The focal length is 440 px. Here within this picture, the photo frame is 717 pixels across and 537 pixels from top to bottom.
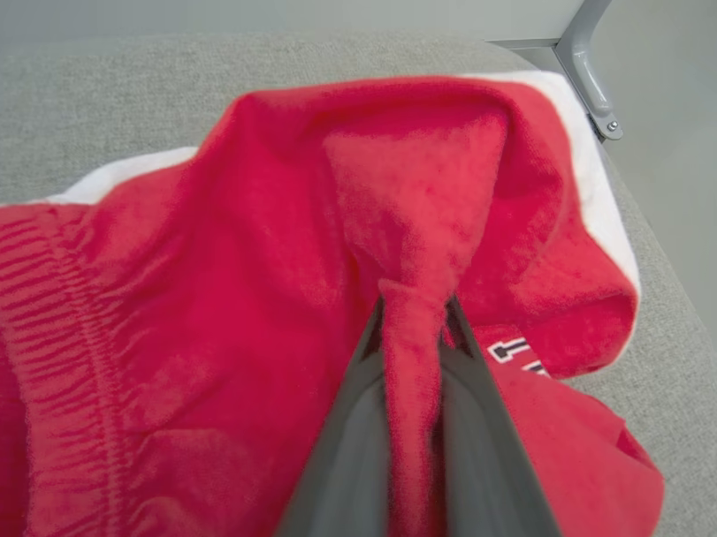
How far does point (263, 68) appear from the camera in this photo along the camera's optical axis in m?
0.201

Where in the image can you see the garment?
[186, 297]

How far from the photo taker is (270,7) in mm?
527

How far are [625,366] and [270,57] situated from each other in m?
0.207

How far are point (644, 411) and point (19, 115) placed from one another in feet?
0.869

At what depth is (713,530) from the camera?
5.90 inches

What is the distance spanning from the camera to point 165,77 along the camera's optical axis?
0.189m

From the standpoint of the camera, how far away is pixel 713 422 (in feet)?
0.562

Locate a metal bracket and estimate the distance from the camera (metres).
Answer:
(588,77), 0.652 metres

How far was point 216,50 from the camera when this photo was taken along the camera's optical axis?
202 mm

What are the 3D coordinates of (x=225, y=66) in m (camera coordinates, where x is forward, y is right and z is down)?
(0.198, -0.059, -0.090)

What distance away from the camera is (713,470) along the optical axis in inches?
6.34

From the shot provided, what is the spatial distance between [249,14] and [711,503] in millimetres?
607

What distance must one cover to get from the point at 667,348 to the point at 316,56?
0.693 ft

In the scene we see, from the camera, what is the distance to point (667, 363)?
17.7cm

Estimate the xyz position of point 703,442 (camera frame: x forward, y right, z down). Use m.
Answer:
(0.165, 0.141, 0.072)
